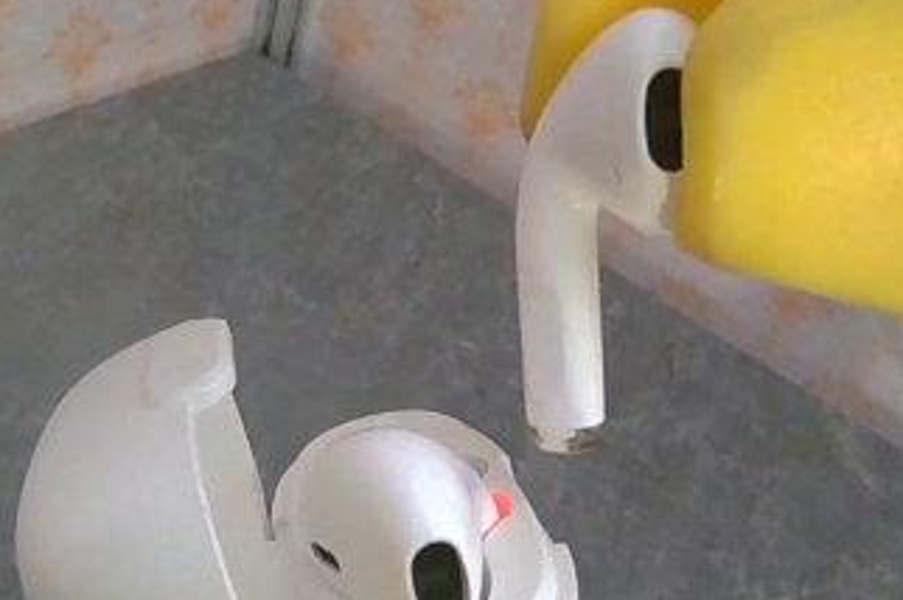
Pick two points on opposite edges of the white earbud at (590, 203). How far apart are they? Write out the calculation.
True size ≈ 3.2 cm
Edge pixels: (530, 424), (642, 13)
Apparent size = √((642 − 530)² + (424 − 13)²) = 426 px
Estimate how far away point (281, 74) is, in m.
0.90
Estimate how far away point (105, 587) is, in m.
0.07
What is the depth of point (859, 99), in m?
0.07
